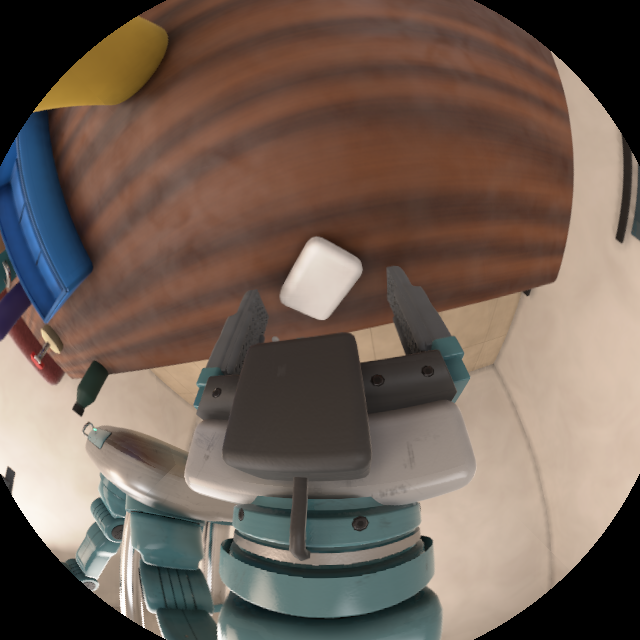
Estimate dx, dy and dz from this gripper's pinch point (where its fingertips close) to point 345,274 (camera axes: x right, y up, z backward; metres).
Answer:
(0.015, 0.011, 0.012)

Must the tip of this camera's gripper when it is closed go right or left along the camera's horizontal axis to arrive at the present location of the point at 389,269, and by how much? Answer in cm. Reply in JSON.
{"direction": "right", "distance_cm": 4.5}

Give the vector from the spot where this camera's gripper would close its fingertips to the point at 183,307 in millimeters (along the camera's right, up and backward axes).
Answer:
(-144, -7, -34)

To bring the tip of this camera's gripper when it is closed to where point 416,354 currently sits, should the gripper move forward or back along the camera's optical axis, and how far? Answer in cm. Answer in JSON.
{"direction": "back", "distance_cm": 8.6}

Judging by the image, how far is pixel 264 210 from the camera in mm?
135

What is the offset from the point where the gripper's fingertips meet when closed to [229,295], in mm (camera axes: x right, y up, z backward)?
(-85, 2, -25)

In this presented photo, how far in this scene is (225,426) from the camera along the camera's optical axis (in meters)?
0.062

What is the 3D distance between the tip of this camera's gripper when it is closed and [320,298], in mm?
5

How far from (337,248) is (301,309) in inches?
2.14

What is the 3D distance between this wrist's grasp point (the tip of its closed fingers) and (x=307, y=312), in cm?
2.2

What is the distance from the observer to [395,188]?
0.123 m

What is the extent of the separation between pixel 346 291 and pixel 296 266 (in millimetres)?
41

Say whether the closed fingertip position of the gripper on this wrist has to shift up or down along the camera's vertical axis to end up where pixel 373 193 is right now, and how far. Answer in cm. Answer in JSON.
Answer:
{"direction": "up", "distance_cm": 6.7}

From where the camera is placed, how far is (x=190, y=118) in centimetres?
8.1

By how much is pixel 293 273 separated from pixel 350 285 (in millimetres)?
42

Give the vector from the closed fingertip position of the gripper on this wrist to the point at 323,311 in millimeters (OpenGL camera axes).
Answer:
(0, -14, -9)

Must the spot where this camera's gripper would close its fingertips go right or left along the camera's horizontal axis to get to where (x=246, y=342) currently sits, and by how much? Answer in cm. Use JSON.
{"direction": "left", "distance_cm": 4.8}

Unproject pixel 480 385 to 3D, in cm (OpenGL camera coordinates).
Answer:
(139.5, -56.9, -143.3)

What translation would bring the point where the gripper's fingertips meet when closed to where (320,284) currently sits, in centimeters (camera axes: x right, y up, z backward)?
(-0.2, 0.5, 0.7)

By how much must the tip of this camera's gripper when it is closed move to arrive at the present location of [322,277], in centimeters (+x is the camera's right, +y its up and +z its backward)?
(-0.1, 0.9, 1.0)
